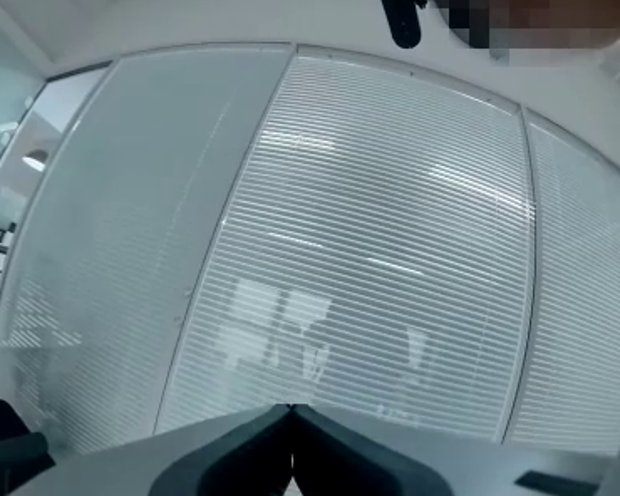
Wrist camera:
Ranking point (x=485, y=376) and point (x=111, y=94) by distance from the camera, which comes out farther?
Point (x=111, y=94)
depth check: point (x=352, y=171) beyond point (x=223, y=300)?
Yes
For this image, is the camera closer to point (x=436, y=220) or not, when compared with point (x=476, y=372)?
No
What's the camera depth reading for point (x=433, y=108)? Roughly is fine. Say it as you would aloud.
Nine hundred eighty-one millimetres
